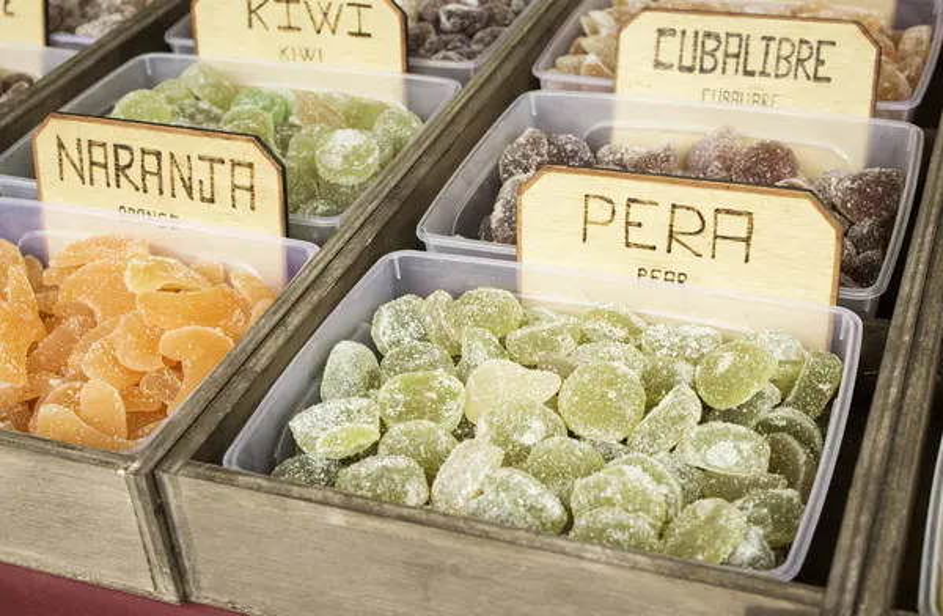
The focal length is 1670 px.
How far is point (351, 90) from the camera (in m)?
0.758
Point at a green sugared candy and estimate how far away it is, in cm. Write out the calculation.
Position in the image: (385, 480)
Endpoints: (338, 475), (428, 486)
Span in pixels = √((428 − 338)² + (486 − 475)²) = 91 px
True span ≈ 2.7 cm
Distance = focal length × true span ÷ span in pixels = 1670 × 2.7 ÷ 91 = 49.5 cm
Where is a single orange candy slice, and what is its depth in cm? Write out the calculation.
Position in the image: (189, 307)
Endpoints: (139, 308), (238, 305)
Span in pixels = √((238 − 139)² + (308 − 305)²) = 99 px
True span ≈ 3.4 cm
Distance = focal length × true span ÷ span in pixels = 1670 × 3.4 ÷ 99 = 57.4 cm
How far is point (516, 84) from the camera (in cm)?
75.9
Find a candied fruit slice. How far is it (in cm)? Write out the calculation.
Position in the image: (74, 429)
Endpoints: (36, 417), (129, 448)
Span in pixels = √((129 − 36)² + (448 − 417)²) = 98 px
True span ≈ 3.1 cm
Distance = focal length × true span ÷ span in pixels = 1670 × 3.1 ÷ 98 = 52.8 cm
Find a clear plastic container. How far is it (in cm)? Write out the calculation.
Position in the image: (568, 294)
Endpoints: (308, 341), (860, 351)
Span in pixels = √((860 − 308)² + (351 − 341)²) = 552 px
True span ≈ 18.9 cm
Distance = focal length × true span ÷ span in pixels = 1670 × 18.9 ÷ 552 = 57.2 cm
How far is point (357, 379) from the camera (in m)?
0.548
